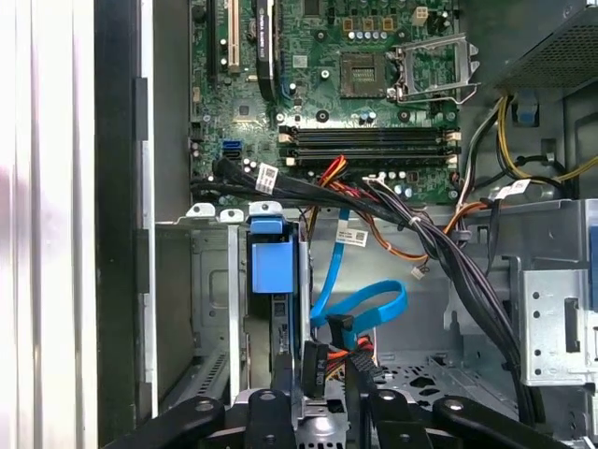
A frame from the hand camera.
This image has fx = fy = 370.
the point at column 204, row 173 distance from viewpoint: 13.4 in
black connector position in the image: column 314, row 368
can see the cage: yes
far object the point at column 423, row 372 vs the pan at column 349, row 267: no pan in this image
